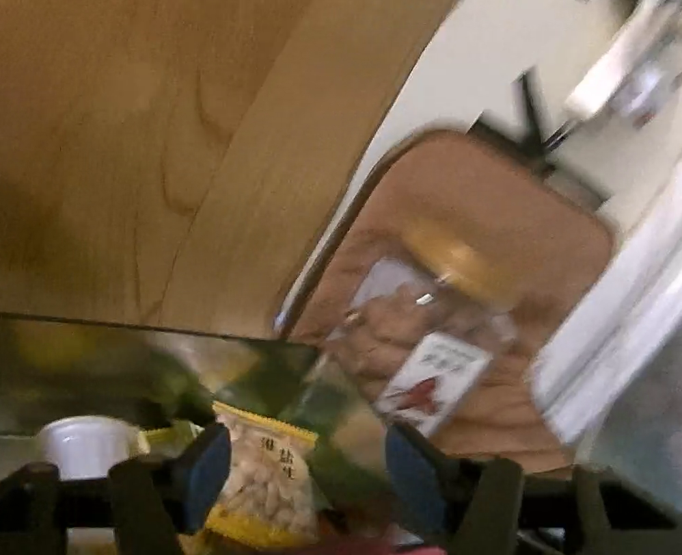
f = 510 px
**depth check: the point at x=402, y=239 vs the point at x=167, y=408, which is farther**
the point at x=402, y=239

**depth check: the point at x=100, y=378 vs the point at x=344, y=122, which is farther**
the point at x=344, y=122

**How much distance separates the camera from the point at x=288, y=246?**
348 millimeters

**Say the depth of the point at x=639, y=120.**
330 millimeters

